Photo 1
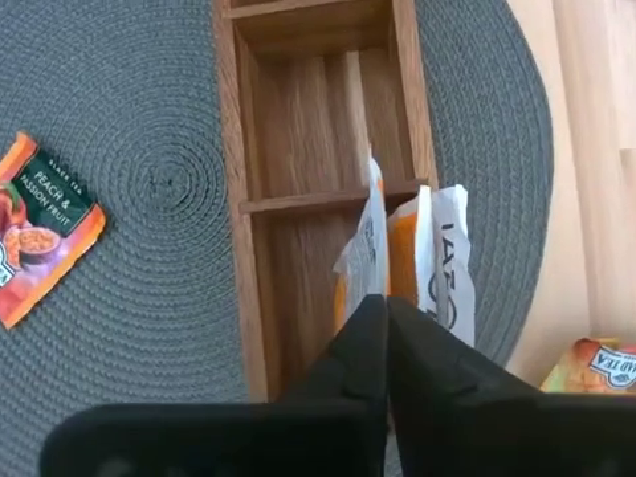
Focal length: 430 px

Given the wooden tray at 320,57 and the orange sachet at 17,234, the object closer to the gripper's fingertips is the wooden tray.
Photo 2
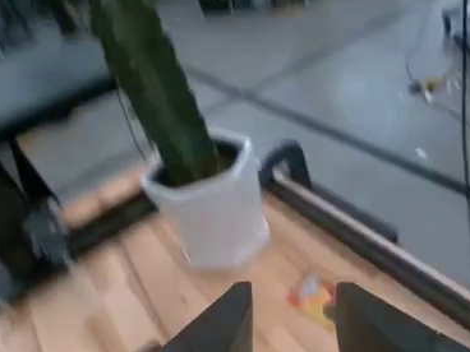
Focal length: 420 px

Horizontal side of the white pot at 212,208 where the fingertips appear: right
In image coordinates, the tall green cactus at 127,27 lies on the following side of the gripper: left.
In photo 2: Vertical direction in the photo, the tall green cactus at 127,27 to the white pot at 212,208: down.
